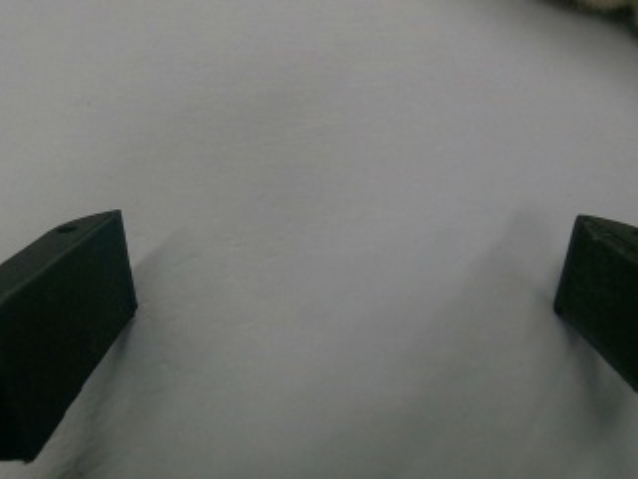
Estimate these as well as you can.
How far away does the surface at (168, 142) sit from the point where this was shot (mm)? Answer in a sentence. The surface at (168, 142) has a depth from the camera of 116 millimeters.
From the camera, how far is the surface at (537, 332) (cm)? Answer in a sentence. The z-distance from the camera to the surface at (537, 332) is 9.8 centimeters.
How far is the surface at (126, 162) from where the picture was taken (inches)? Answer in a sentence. Relative to the camera, the surface at (126, 162) sits at a depth of 4.4 inches.
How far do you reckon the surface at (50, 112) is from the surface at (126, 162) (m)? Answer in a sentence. The 3D distance between the surface at (50, 112) and the surface at (126, 162) comes to 0.029 meters.
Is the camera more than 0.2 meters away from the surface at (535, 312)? No
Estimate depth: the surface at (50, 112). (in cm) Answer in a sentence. The range from the camera to the surface at (50, 112) is 11.8 centimeters.
